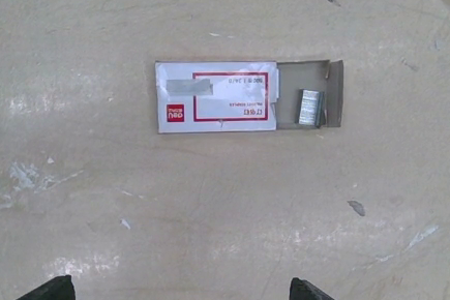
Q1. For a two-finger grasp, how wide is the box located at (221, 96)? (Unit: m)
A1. 0.04 m

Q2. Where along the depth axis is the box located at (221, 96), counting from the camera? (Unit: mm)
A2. 251 mm

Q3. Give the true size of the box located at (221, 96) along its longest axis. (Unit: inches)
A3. 4 in

